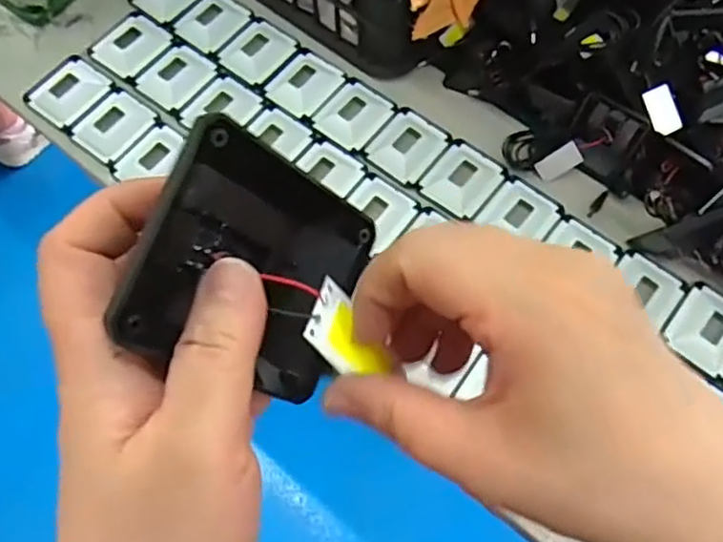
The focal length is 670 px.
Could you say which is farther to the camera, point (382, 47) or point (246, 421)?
point (382, 47)

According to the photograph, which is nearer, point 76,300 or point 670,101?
point 76,300

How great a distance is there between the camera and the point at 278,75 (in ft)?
2.444

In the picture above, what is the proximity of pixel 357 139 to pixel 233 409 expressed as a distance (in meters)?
0.574

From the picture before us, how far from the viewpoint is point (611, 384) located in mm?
167

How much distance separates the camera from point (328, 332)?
20.7cm

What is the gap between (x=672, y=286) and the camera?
0.656 metres

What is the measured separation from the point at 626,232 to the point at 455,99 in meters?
0.229

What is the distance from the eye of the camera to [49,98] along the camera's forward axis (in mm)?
733

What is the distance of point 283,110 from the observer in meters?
0.727

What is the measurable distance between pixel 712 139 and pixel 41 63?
0.726 meters

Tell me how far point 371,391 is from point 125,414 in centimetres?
7.1

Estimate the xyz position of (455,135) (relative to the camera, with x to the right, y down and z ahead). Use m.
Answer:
(0.101, -0.147, 0.728)

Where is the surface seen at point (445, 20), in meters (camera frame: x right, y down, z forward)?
(0.088, -0.260, 0.700)

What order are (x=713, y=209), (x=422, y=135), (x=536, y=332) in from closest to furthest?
(x=536, y=332)
(x=713, y=209)
(x=422, y=135)

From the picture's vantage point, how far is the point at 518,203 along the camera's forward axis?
2.233 ft

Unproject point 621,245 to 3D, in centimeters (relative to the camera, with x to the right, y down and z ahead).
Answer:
(25.8, -2.5, 67.1)

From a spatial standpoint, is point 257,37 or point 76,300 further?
point 257,37

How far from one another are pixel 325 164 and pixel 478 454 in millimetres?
543

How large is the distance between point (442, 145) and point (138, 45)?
36.0 centimetres

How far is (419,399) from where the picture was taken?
0.197 meters

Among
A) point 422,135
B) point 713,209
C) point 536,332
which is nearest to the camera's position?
point 536,332

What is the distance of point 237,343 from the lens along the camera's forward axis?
0.176 meters
